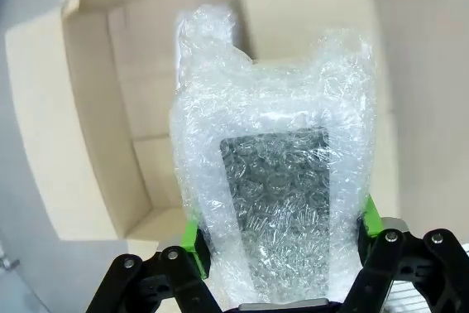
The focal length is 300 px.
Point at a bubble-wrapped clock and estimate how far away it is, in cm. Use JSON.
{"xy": [277, 189], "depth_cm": 11.5}
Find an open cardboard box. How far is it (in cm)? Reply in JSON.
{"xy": [92, 140], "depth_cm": 36.6}
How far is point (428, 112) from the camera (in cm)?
37.7
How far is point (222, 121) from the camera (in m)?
0.107
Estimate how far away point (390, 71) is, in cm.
37.3
